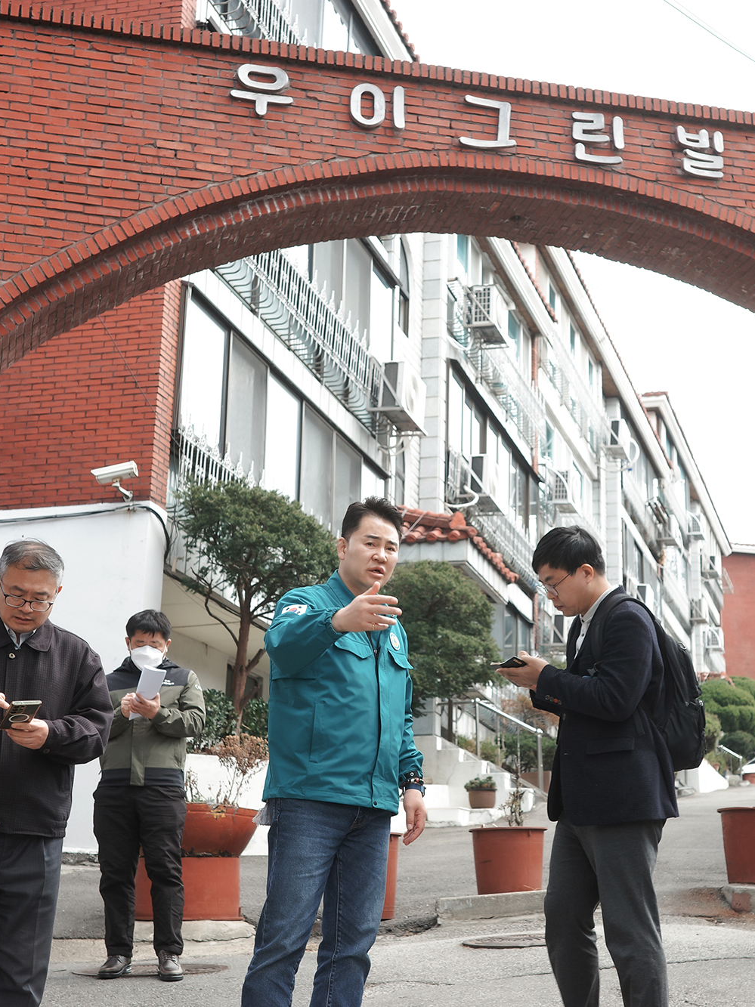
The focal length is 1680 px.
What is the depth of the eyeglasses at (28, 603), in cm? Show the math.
Edges: (2, 596), (53, 605)
Real span ≈ 14.4 cm
Span in pixels = √((53 − 2)² + (605 − 596)²) = 52 px
Depth = focal length × real span / span in pixels = 1680 × 14.4 / 52 = 465.2 cm
